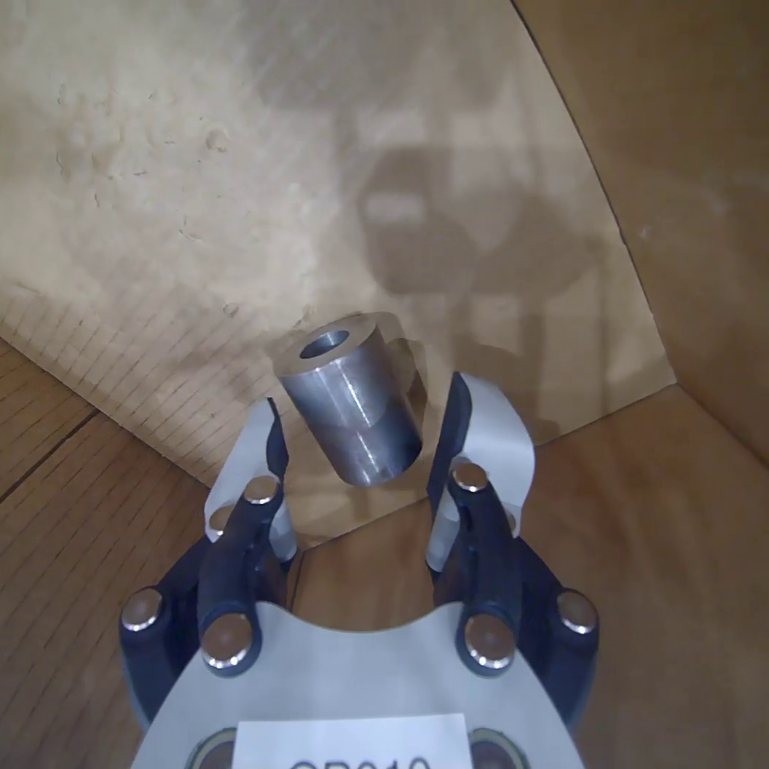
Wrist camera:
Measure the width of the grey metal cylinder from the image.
Around 3.2 cm
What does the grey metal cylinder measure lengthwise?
Around 5.9 cm
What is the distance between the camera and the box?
Around 11.0 cm
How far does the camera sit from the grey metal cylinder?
Around 10.7 cm
